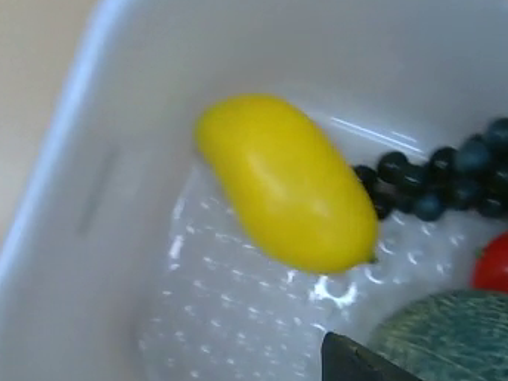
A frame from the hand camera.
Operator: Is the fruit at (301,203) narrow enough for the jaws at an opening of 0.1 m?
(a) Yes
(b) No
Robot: a
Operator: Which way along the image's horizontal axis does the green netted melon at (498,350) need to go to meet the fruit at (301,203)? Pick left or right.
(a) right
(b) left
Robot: b
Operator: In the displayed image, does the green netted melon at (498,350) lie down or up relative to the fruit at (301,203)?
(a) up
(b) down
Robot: b
